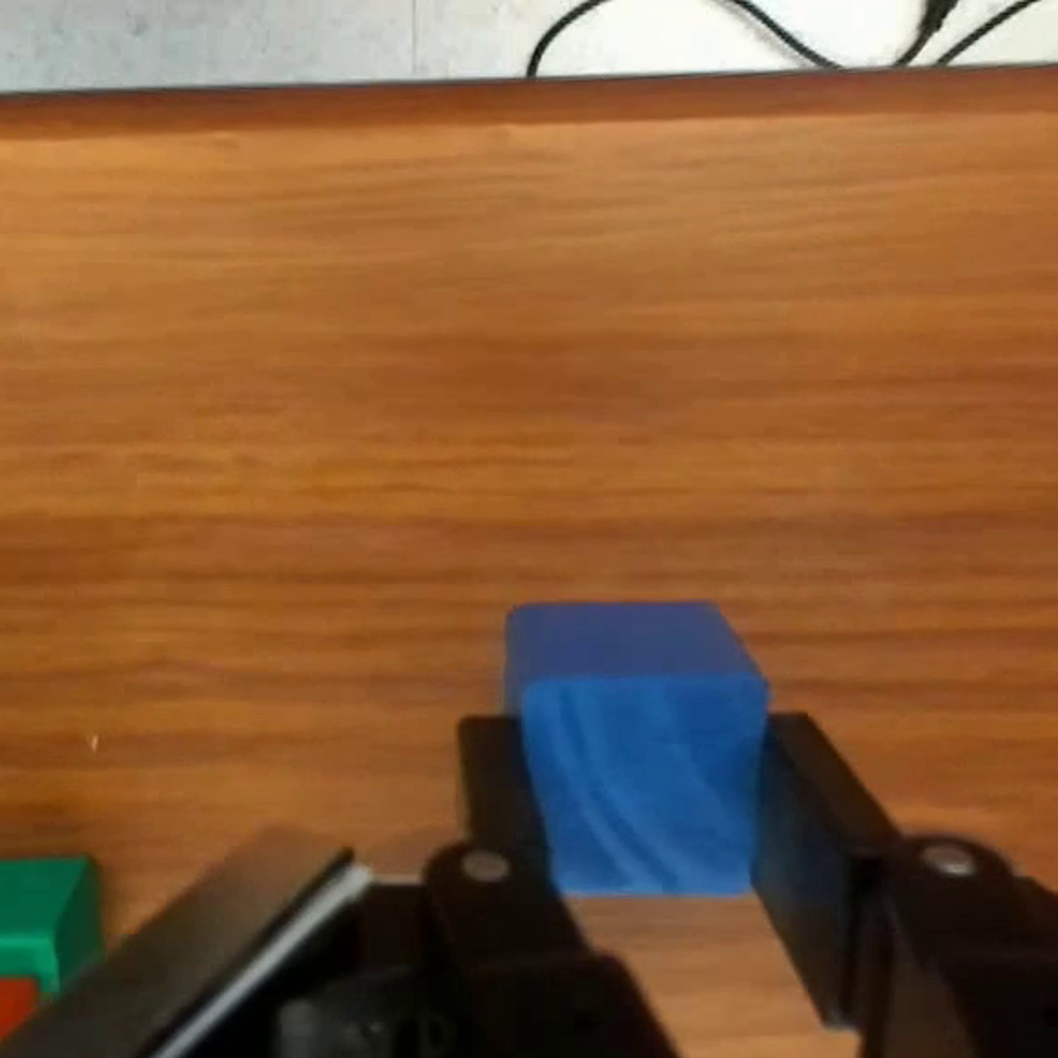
<question>The blue block at pixel (x=635, y=690) is how far from the camera? No need to be exact. Don't use digits.</question>
<answer>sixteen centimetres</answer>
<question>Planning a pinch grasp on the blue block at pixel (x=635, y=690): how wide is it? No need to be exact. Don't use digits.</question>
<answer>three centimetres</answer>
